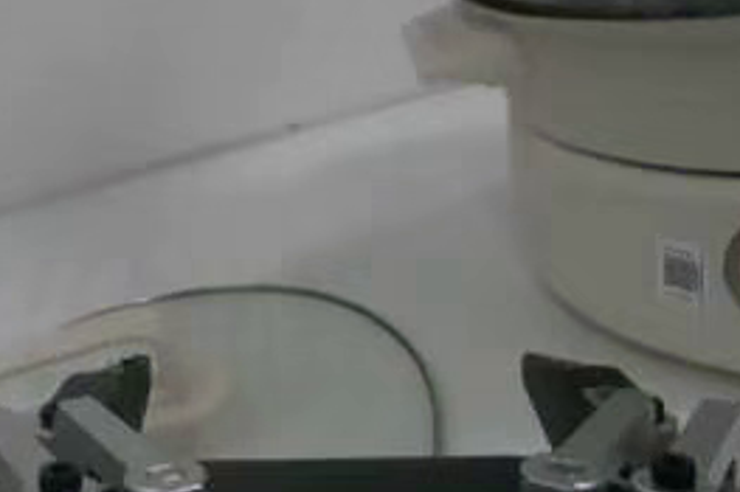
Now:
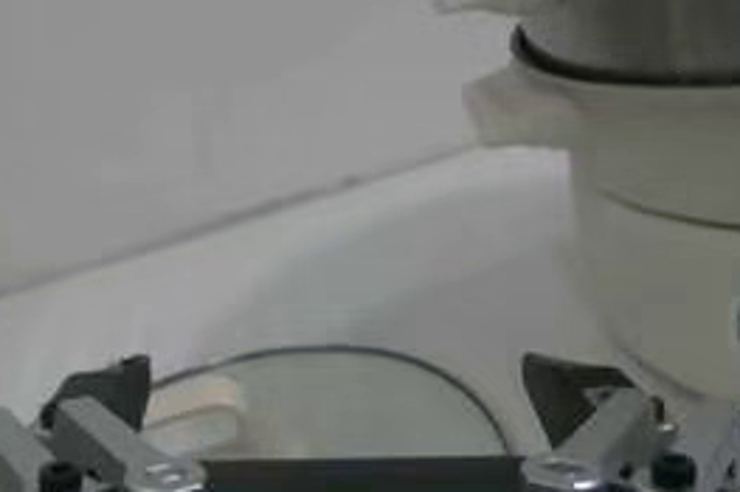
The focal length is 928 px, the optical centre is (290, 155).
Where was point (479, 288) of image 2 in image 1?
[414, 234]
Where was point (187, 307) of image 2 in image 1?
[118, 247]
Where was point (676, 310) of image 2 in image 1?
[605, 253]
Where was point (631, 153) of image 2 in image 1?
[567, 91]
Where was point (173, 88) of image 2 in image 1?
[112, 25]
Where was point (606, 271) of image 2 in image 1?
[538, 214]
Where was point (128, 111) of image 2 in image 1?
[65, 46]
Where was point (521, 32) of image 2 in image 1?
out of view
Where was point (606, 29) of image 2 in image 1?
out of view
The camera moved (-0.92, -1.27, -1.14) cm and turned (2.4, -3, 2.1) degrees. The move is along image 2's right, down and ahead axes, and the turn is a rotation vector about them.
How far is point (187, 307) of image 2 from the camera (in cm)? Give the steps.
Same point in image 1: (118, 247)
Lens distortion: small
Corrected for the turn = (118, 247) rotated by (-2.4, 3, -2.1) degrees = (171, 291)
Parallax in x = 171 − 187 = -16 px
Pixels from centre = 171 − 290 = -119 px
Depth = (focal length × move right − pixels from centre × move ahead) / parallax = (928 × (-0.92) − (-119) × (-1.14)) / (-16) = (-853.76 − 135.66) / (-16) = -989.42 / (-16) = 61.8 cm
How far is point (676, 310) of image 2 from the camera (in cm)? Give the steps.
Same point in image 1: (605, 253)
Lens distortion: small
Corrected for the turn = (605, 253) rotated by (-2.4, 3, -2.1) degrees = (666, 282)
Parallax in y = 282 − 310 = -28 px
Pixels from centre = 282 − 155 = 127 px
Depth = (focal length × move down − pixels from centre × move ahead) / parallax = (928 × (-1.27) − 127 × (-1.14)) / (-28) = (-1178.56 − (-144.78)) / (-28) = -1033.78 / (-28) = 36.9 cm
